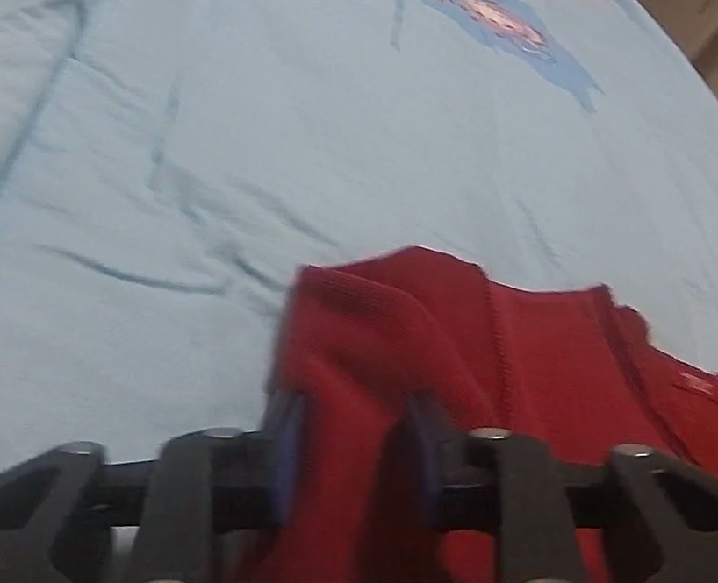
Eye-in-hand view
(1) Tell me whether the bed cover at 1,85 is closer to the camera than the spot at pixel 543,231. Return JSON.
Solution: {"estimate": true}
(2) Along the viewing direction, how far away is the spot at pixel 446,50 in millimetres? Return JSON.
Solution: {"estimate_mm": 475}
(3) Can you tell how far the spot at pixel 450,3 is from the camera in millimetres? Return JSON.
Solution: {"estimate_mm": 594}
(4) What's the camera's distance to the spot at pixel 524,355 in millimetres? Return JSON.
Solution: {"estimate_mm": 239}
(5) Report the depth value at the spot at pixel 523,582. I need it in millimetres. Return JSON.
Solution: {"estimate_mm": 66}
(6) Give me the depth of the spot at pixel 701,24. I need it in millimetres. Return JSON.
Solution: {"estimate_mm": 1885}
